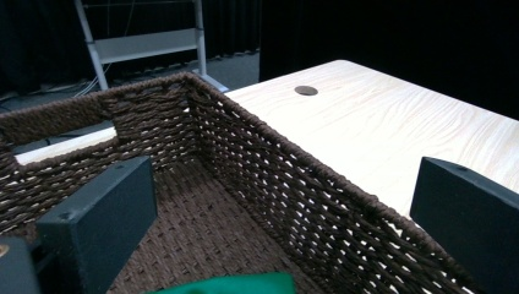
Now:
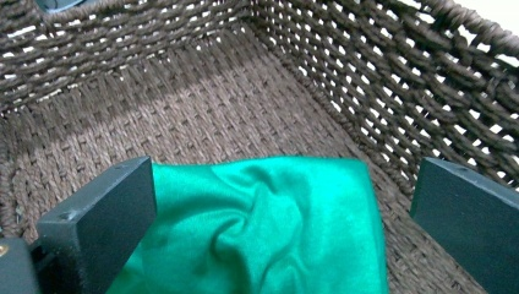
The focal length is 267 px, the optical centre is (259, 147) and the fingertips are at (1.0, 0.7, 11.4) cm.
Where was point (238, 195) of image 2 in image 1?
out of view
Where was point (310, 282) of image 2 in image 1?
out of view
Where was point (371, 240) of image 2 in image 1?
out of view
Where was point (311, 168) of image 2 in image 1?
[241, 286]
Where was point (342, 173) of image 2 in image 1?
[268, 287]
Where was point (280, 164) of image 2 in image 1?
[216, 285]
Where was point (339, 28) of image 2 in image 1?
[261, 157]
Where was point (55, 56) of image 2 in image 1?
[21, 197]
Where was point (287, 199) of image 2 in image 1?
out of view
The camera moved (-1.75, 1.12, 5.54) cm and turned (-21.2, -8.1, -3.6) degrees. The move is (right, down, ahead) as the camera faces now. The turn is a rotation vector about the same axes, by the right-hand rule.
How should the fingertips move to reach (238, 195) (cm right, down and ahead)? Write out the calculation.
In image 1: out of view, so can't triangulate
Depth by eye ≈ 14.3 cm
Right of the camera = (x − centre x) × depth ÷ focal length = (238 − 259) × 14.3 ÷ 267 = -1.1 cm
Down from the camera = (y − centre y) × depth ÷ focal length = (195 − 147) × 14.3 ÷ 267 = 2.6 cm
From the fingertips = (right, down, depth) − fingertips = (-1.1, 2.6, 14.3) − (1.0, 0.7, 11.4) = (-2.1, 1.9, 2.9) cm
If I closed now, would that point be between the fingertips? no
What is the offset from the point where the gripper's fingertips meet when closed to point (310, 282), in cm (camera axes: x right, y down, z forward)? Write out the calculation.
In image 1: out of view, so can't triangulate
Depth by eye ≈ 12.4 cm
Right of the camera = (x − centre x) × depth ÷ focal length = (310 − 259) × 12.4 ÷ 267 = 2.4 cm
Down from the camera = (y − centre y) × depth ÷ focal length = (282 − 147) × 12.4 ÷ 267 = 6.3 cm
From the fingertips = (right, down, depth) − fingertips = (2.4, 6.3, 12.4) − (1.0, 0.7, 11.4) = (1.4, 5.6, 1.0) cm
If I closed now, would that point be between the fingertips? no
